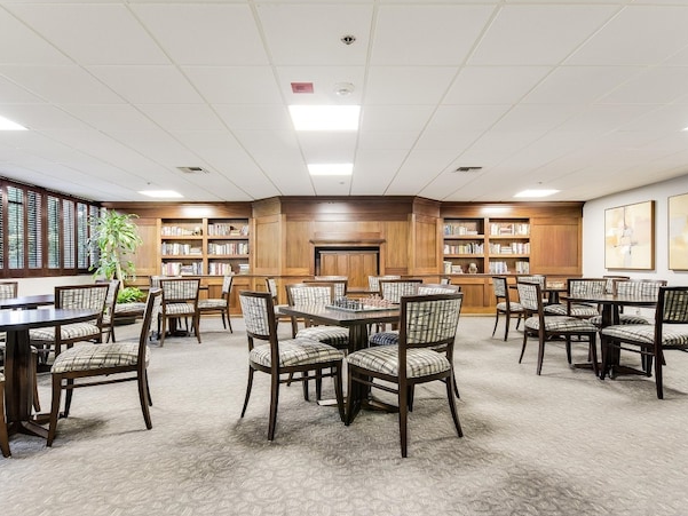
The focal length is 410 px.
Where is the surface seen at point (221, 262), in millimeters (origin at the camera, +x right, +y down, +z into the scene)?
(-2935, 107, 9825)

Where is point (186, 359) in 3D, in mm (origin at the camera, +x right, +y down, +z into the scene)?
(-1943, 1252, 5042)

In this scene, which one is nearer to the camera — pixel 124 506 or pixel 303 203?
pixel 124 506

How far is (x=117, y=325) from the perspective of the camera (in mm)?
7963

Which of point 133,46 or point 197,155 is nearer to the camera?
point 133,46

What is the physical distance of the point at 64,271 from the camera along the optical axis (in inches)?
320

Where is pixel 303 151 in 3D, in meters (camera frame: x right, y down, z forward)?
(-0.51, -1.37, 5.25)

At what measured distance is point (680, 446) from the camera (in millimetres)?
2548

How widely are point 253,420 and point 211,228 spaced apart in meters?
7.35

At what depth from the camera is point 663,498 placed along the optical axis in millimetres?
2004

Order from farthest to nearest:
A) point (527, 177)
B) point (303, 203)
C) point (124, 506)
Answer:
point (303, 203) → point (527, 177) → point (124, 506)

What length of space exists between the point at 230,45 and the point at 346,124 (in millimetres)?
1730

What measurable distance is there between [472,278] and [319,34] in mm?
7716

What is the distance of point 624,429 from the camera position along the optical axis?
2.81 meters

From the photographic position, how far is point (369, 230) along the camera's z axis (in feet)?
29.0

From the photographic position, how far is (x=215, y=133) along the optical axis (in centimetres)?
448

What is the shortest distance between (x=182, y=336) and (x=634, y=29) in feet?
21.7

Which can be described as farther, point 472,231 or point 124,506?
point 472,231

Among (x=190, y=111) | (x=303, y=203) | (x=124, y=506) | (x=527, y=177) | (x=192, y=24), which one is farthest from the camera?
(x=303, y=203)

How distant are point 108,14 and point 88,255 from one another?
26.4 ft

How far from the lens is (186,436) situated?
9.07 feet

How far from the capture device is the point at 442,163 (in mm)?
5878

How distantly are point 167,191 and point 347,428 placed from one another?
6754 mm
